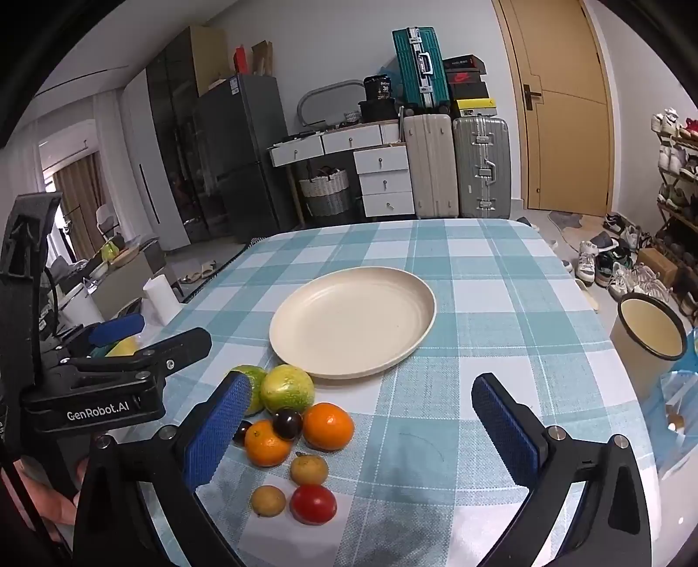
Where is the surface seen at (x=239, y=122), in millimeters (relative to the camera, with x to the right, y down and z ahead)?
(-1163, -1712, 1936)

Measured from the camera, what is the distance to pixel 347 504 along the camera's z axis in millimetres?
182

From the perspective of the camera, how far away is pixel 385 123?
1.703 m

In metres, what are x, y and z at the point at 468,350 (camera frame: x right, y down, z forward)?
(0.126, 0.058, 0.298)

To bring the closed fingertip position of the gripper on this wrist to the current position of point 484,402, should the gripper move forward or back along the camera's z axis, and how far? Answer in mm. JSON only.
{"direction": "back", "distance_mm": 34}

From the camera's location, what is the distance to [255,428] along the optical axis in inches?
9.01

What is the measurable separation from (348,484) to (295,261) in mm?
521

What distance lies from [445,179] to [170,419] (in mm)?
2106

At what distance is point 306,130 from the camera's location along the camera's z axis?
96.25 inches

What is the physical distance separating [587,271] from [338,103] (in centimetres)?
255.0

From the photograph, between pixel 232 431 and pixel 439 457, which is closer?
pixel 232 431

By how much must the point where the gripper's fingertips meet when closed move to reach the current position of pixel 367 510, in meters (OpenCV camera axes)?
(0.003, 0.138, 0.046)

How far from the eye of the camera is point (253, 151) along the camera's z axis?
2104 millimetres

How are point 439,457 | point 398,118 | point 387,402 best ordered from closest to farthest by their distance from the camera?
point 439,457 → point 387,402 → point 398,118

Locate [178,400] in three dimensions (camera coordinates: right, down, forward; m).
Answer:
(-0.278, 0.149, 0.318)

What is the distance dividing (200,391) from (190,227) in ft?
12.453

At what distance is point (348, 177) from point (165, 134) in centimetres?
271.9

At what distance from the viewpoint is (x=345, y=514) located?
0.175 metres

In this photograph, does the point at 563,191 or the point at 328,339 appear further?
the point at 563,191

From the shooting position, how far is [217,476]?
0.215 meters

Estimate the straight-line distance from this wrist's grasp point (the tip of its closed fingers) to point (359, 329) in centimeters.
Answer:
24.1

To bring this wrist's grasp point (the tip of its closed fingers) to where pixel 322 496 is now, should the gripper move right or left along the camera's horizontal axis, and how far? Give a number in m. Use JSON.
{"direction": "left", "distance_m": 0.033}

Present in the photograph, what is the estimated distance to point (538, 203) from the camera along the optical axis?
233.8 cm

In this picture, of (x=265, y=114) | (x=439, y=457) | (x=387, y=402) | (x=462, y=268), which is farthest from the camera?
(x=265, y=114)

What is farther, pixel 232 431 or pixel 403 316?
pixel 403 316

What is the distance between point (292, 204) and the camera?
103.55 inches

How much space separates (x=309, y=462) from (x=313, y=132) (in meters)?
2.535
